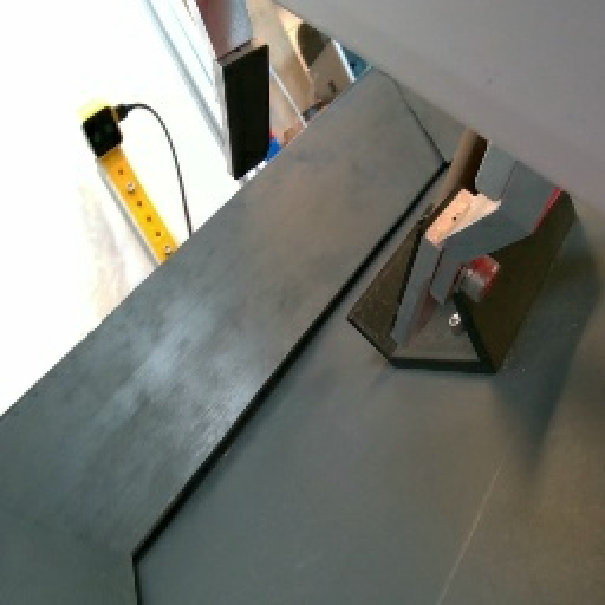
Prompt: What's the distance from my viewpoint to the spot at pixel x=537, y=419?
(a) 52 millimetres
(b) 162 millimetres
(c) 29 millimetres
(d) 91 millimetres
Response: (b) 162 millimetres

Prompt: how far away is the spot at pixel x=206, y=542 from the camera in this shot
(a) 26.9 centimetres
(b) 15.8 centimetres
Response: (a) 26.9 centimetres

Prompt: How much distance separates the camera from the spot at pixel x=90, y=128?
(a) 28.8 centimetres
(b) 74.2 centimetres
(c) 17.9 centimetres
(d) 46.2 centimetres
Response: (d) 46.2 centimetres

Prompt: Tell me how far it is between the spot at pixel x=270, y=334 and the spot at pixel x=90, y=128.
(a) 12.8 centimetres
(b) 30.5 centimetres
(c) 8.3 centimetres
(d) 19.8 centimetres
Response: (b) 30.5 centimetres

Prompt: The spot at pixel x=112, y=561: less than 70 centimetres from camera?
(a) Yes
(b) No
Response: (a) Yes

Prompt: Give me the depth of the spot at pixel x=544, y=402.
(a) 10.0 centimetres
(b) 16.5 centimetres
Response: (b) 16.5 centimetres

